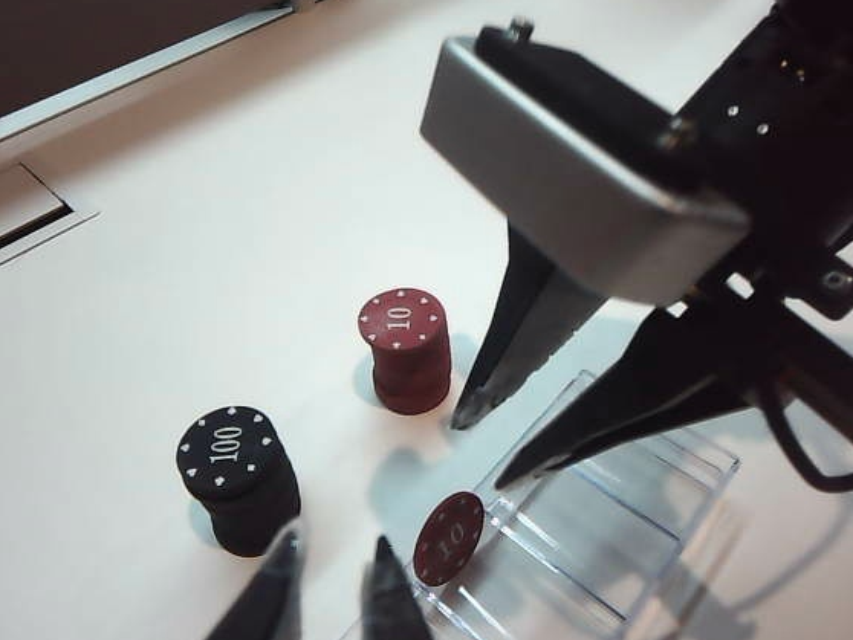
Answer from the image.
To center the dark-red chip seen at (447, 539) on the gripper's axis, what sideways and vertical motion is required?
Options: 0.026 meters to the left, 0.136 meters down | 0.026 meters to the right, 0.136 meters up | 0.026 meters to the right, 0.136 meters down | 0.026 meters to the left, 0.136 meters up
0.026 meters to the right, 0.136 meters down
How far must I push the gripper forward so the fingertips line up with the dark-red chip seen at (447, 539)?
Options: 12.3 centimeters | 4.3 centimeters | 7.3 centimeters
12.3 centimeters
